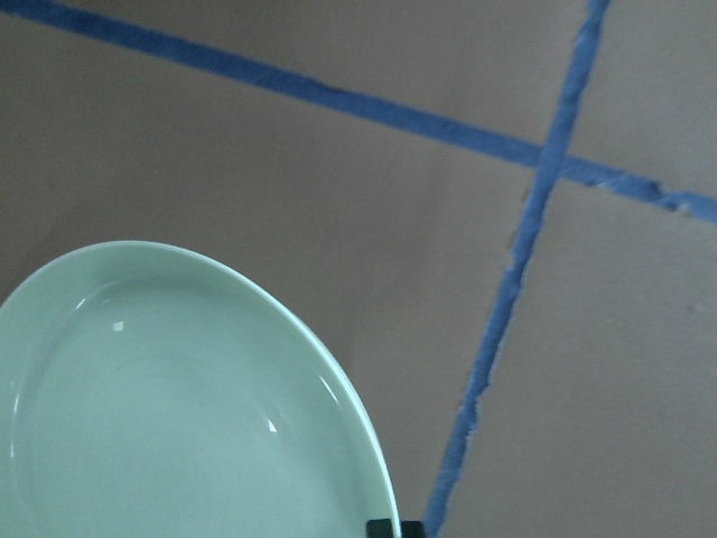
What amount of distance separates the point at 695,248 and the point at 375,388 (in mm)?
155

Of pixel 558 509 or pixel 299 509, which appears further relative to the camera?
pixel 558 509

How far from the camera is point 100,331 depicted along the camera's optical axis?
0.207 m

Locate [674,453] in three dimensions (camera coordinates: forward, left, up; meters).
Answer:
(0.234, -0.143, -0.082)

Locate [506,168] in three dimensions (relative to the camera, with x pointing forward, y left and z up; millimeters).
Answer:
(228, -65, 45)

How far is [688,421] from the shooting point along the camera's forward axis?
0.766ft

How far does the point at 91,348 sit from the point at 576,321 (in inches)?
8.10

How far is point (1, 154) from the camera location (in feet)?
0.748

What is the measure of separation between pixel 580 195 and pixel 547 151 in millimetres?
24

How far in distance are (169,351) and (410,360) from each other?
0.102m

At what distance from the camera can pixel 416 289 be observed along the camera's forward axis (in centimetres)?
23.3

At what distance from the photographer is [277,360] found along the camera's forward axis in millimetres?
203

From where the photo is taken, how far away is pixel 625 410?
23.4cm

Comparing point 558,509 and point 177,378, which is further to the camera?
point 558,509

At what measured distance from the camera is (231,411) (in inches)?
7.78

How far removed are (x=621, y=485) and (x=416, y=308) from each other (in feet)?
0.403

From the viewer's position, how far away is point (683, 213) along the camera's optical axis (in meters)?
0.229

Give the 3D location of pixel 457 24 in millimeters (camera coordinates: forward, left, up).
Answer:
(226, -43, 107)

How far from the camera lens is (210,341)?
201mm

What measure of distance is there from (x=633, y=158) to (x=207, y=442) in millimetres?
214
